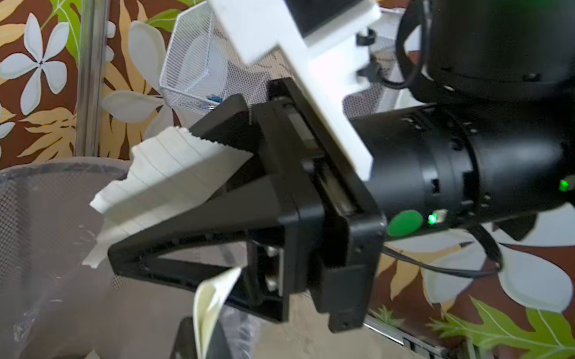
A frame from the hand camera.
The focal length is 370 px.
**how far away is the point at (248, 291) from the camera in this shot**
The distance from the camera to the point at (248, 291) is 16.3 cm.

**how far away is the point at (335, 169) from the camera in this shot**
The distance from the camera to the point at (335, 169) is 15.3 cm.

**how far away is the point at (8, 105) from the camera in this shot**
The distance from the camera to the point at (8, 105) is 44.6 cm.

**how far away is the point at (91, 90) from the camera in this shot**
The distance from the camera to the point at (91, 90) is 59.4 cm.

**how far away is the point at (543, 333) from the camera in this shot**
The distance from the camera to the point at (543, 333) is 67.4 cm.

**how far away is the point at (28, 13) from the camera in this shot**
The distance from the camera to the point at (28, 13) is 41.7 cm.

